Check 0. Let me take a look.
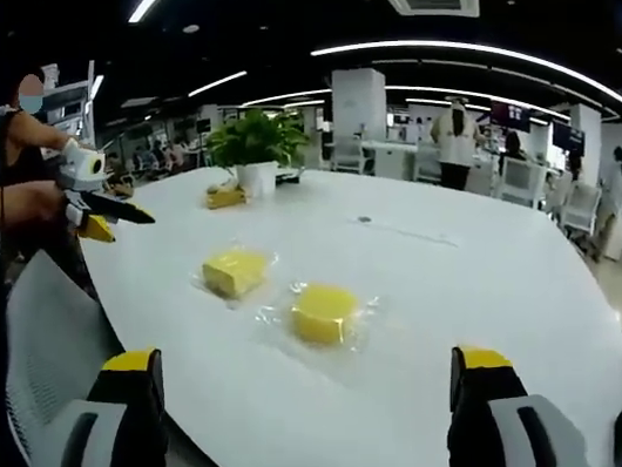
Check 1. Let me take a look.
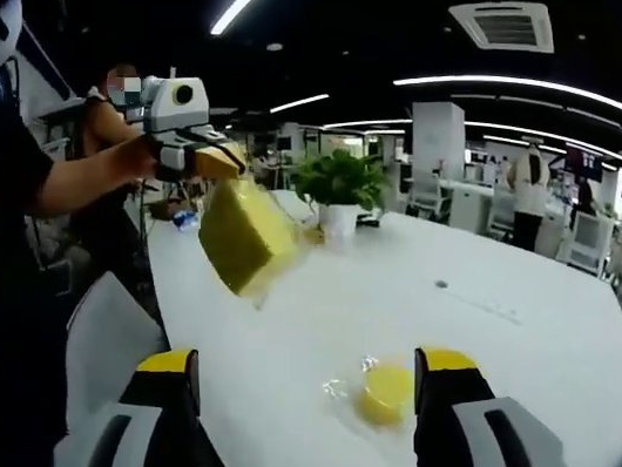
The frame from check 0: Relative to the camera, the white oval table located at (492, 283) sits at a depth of 36 cm.
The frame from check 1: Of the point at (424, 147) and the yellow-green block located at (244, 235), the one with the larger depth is the point at (424, 147).
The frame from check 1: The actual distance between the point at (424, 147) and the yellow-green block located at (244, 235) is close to 576 cm.
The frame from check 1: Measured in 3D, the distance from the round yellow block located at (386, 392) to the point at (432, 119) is 586 cm.
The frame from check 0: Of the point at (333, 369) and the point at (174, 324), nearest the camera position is the point at (333, 369).
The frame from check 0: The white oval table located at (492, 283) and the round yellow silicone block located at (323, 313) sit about 33 cm from each other.
